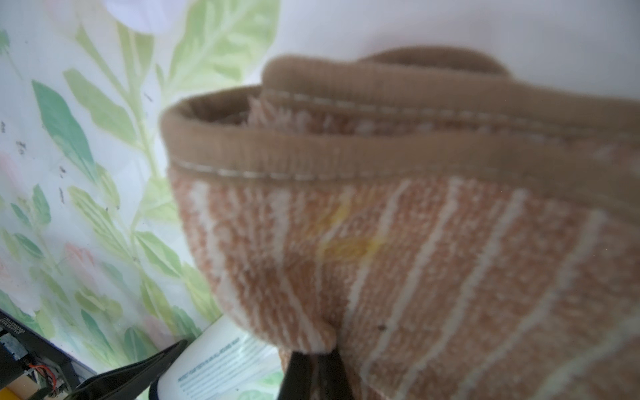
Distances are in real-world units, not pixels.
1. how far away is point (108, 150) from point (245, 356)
12.9 cm
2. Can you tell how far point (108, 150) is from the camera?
12.0 cm
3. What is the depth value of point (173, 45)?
8.8 cm
